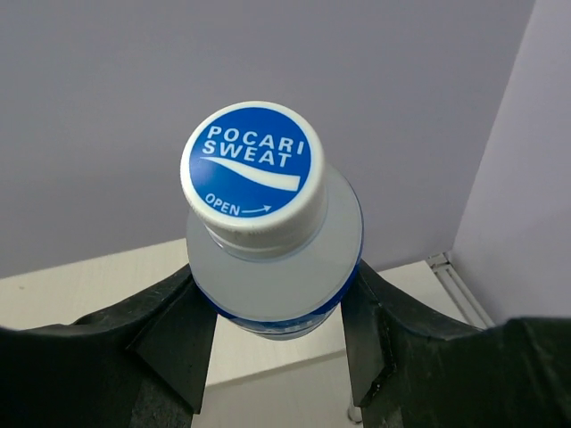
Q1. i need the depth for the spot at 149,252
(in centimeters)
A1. roughly 44.2 cm

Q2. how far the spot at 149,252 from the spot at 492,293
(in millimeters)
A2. roughly 676 mm

